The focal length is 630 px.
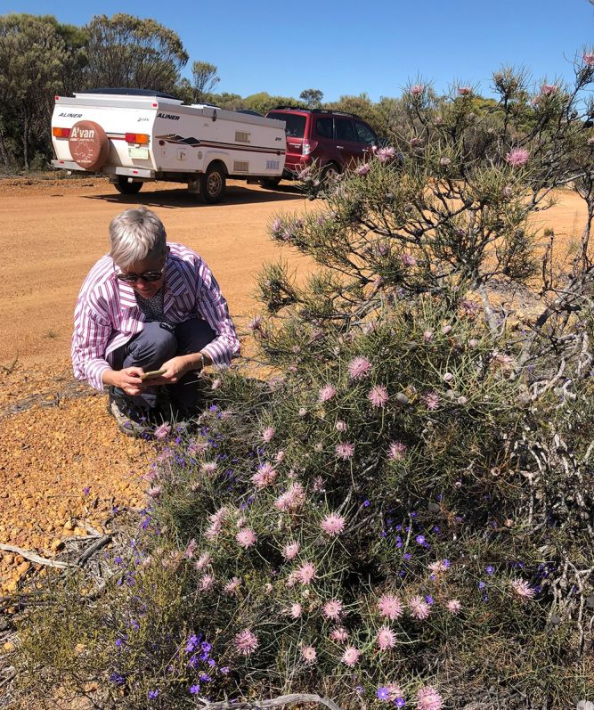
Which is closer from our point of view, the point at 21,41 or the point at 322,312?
the point at 322,312

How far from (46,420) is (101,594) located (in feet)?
4.80

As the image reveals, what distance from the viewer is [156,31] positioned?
22.9 m

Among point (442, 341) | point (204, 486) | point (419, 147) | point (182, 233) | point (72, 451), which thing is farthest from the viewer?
point (182, 233)

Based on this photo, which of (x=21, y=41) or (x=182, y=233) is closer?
(x=182, y=233)

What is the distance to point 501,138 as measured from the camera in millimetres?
2613

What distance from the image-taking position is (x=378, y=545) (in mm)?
1781

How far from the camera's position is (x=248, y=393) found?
2.28 m

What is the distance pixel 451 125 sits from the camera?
2.54 m

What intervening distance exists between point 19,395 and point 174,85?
22833 mm

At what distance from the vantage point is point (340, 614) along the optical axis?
164 cm

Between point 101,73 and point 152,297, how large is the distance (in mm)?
19837

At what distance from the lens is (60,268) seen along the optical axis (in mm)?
6738

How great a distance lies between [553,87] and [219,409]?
1.78 meters

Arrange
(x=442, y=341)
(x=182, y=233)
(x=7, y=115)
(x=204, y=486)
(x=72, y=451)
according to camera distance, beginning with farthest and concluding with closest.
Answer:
1. (x=7, y=115)
2. (x=182, y=233)
3. (x=72, y=451)
4. (x=204, y=486)
5. (x=442, y=341)

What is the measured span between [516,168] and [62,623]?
2.09 m

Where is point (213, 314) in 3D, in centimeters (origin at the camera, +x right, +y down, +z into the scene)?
(-43, -21, 322)

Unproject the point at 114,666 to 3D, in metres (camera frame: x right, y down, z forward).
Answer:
(-0.47, 0.81, 1.64)

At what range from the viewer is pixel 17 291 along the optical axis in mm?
5766

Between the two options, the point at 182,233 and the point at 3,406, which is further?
the point at 182,233

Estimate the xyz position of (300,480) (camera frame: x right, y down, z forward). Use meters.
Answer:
(0.01, 0.36, 1.80)

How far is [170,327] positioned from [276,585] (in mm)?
1744

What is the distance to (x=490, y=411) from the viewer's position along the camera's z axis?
5.15 ft
